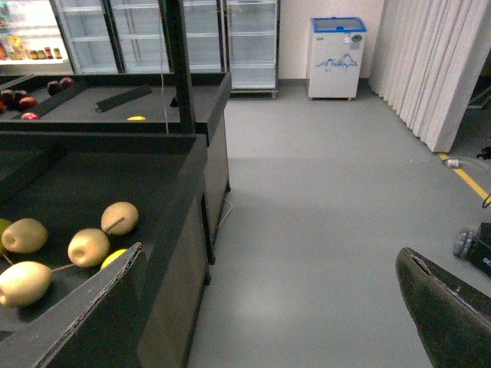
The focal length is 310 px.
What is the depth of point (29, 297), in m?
0.575
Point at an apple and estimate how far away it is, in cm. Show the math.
Location: (89, 244)
Opposite edges: (88, 228), (88, 267)
Span in pixels = 267 − 228 = 39 px
Physical span ≈ 8.6 cm
Depth = focal length × physical span ÷ span in pixels = 310 × 8.6 ÷ 39 = 68.4 cm
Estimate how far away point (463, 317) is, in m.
0.073
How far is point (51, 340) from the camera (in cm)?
6.1
